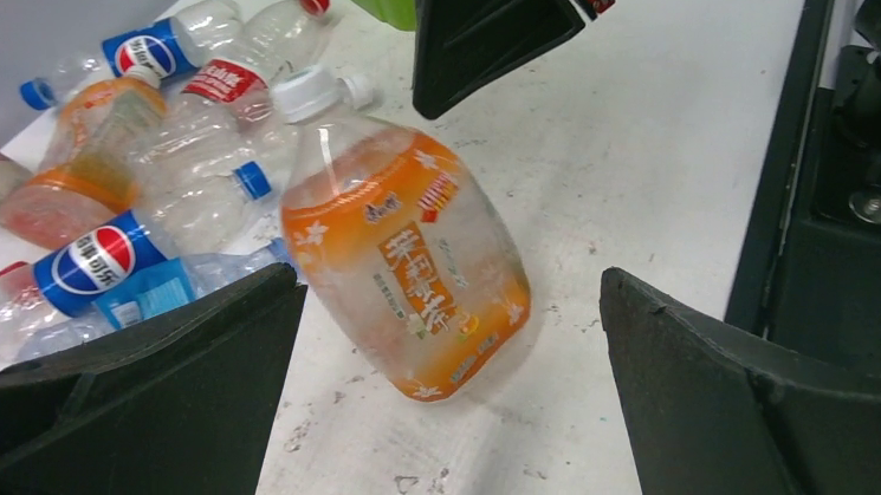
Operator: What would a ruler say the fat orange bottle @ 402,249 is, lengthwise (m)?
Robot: 0.185 meters.
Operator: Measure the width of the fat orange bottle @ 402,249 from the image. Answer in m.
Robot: 0.096 meters.
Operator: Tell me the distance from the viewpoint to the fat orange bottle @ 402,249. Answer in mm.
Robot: 245 millimeters.
